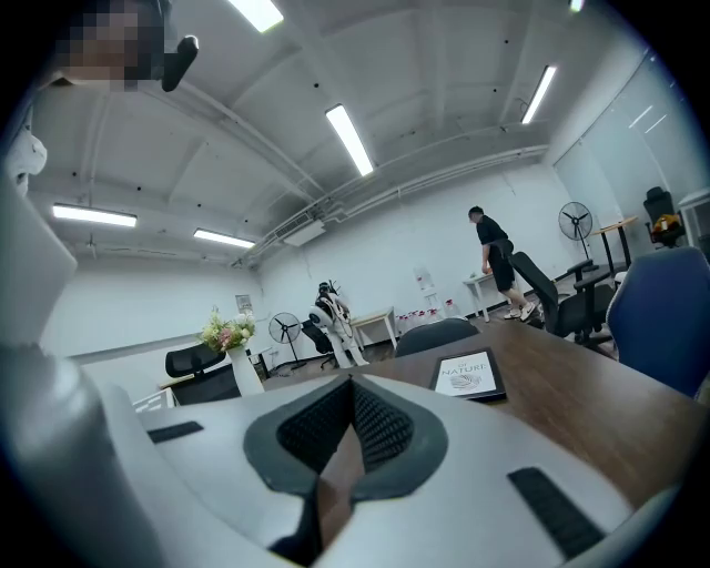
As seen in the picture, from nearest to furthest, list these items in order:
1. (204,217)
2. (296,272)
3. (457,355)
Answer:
(457,355) → (204,217) → (296,272)

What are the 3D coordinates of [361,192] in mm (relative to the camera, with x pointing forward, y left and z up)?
(3325, -139, 2082)

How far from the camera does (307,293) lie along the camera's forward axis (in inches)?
158.77

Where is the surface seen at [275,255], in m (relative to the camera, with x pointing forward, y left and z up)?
(4.389, 2.209, 0.926)

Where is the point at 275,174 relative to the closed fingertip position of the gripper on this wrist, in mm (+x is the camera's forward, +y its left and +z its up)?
(2070, 1224, 1833)

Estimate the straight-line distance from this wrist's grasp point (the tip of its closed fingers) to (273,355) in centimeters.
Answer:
491.8

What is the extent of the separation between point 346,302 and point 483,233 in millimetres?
2829

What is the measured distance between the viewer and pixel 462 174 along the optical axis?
254.6 centimetres

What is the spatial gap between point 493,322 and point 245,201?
469.6cm

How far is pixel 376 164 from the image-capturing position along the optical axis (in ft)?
9.462

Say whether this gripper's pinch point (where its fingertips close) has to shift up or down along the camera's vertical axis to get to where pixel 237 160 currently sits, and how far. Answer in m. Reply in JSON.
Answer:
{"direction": "up", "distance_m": 1.898}

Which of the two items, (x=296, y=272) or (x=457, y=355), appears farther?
(x=296, y=272)

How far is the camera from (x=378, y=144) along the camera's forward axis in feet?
8.256

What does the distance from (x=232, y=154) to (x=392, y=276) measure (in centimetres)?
337.7

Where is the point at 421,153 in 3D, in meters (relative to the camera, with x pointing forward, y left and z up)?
(2.804, -1.383, 2.822)

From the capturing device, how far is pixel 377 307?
343.3 cm

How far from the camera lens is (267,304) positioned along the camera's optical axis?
4486 mm

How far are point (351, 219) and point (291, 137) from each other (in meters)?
2.054

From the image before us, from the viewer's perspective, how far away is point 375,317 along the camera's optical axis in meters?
2.644

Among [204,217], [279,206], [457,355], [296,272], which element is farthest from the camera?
[296,272]

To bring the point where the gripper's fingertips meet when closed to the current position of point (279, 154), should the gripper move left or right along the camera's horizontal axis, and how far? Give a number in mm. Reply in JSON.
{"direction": "left", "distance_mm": 1155}

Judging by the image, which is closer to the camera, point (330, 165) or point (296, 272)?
point (330, 165)

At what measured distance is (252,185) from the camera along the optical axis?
232.8 centimetres

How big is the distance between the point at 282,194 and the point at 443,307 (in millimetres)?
3539

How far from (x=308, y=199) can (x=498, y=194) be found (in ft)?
12.649

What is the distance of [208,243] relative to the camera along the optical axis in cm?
287.5

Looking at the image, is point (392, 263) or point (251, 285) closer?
point (392, 263)
